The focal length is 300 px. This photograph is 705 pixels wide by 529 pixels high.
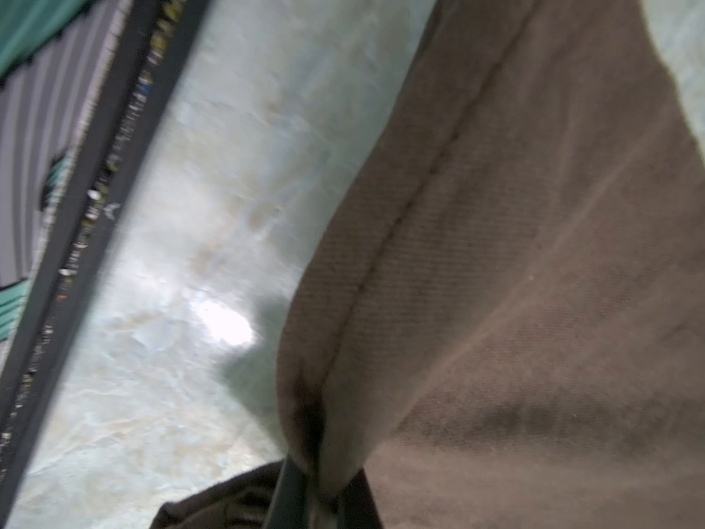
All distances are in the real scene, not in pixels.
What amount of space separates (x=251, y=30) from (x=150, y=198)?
0.064 meters

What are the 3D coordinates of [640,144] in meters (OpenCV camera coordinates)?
(0.076, -0.030, 0.090)

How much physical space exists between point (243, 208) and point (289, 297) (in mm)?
39

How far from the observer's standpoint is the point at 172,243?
11.0cm

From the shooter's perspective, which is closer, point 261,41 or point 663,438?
point 261,41

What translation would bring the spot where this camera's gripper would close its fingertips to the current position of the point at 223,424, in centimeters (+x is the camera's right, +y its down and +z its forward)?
(-5.4, 2.3, 4.9)

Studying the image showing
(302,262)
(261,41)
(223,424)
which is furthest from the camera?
(223,424)

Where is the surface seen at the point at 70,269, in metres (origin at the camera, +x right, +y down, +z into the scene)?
(-0.169, 0.002, 0.158)

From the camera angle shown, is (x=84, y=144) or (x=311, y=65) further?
(x=84, y=144)

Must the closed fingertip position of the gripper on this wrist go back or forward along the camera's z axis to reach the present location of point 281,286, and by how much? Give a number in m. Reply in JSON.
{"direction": "forward", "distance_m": 0.029}

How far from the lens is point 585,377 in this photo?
118mm

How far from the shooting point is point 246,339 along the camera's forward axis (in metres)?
0.127

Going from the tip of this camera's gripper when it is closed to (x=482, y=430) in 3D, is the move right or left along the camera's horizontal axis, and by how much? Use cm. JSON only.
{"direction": "right", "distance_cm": 5.8}

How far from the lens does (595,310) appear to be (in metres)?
0.108

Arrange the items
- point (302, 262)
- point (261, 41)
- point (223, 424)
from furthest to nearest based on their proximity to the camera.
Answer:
point (223, 424) > point (302, 262) > point (261, 41)

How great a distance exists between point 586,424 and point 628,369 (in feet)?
0.079

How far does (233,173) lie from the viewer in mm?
105

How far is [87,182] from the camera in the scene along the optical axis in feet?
0.469

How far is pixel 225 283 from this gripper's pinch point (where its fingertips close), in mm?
67

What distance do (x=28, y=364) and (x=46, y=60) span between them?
0.182 metres

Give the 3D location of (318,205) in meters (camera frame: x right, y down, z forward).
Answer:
(-0.014, -0.021, 0.113)

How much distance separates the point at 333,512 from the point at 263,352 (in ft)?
0.245

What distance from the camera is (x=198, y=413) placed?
0.451 feet

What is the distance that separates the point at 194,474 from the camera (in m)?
0.150

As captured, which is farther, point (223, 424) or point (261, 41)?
point (223, 424)

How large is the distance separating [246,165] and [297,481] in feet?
0.305

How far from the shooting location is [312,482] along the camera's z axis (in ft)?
0.228
